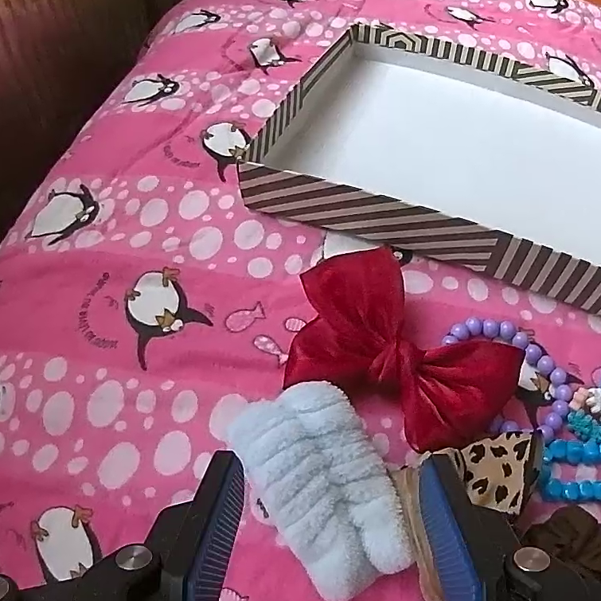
> Which side border of the image, right or left, has more space between it and the leopard-print bow located at (499, 476)?
1: right
2: left
2
> To avoid crossing, the arm entering from the image's left edge should take which object, the leopard-print bow located at (499, 476) or the pale blue fluffy scrunchie?
1: the pale blue fluffy scrunchie
2: the leopard-print bow
1
> Suppose a camera move to centre the striped shallow box located at (463, 237) is too small. Which side of centre will the striped shallow box located at (463, 237) still be on, right or left?
1: left
2: right
2
